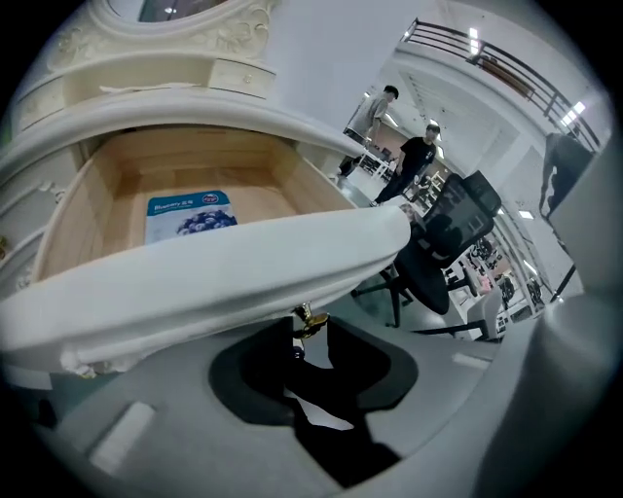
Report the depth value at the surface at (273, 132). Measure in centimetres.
16.4cm
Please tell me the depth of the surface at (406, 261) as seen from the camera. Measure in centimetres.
73.3cm
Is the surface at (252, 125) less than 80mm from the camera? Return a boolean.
false
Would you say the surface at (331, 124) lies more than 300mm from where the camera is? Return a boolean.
true
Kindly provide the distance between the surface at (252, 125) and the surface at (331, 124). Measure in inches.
30.3in
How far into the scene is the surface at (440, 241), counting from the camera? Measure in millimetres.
882mm
